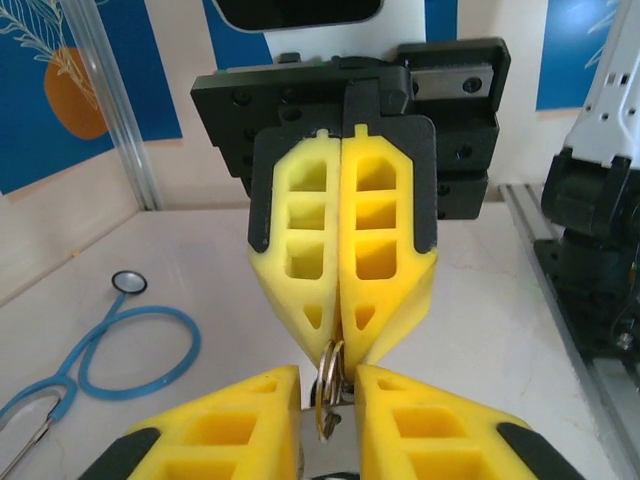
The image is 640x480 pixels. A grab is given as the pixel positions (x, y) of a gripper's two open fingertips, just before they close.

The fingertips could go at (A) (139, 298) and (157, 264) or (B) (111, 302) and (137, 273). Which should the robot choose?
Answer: B

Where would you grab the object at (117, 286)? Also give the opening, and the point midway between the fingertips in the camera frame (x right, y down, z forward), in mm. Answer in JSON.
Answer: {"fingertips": [[120, 305], [138, 270]], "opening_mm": 86, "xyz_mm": [-262, 65, 539]}

